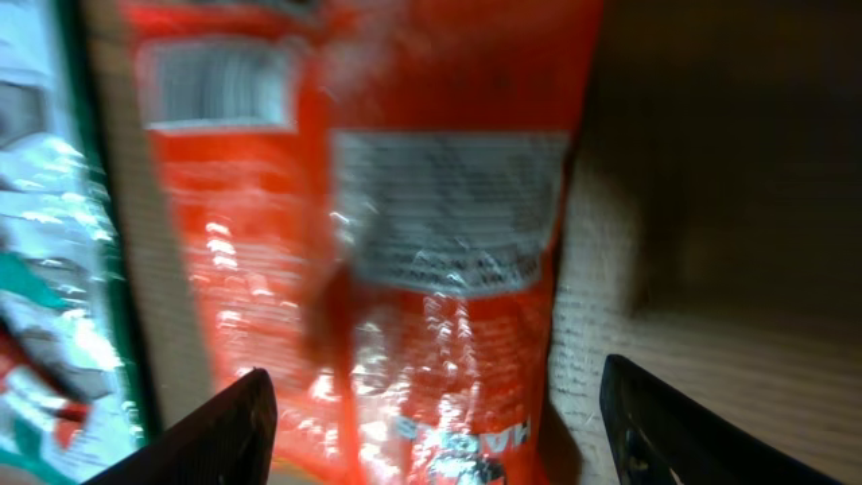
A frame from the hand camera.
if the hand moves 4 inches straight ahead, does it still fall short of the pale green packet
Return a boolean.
False
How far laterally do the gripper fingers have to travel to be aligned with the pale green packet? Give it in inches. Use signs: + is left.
5
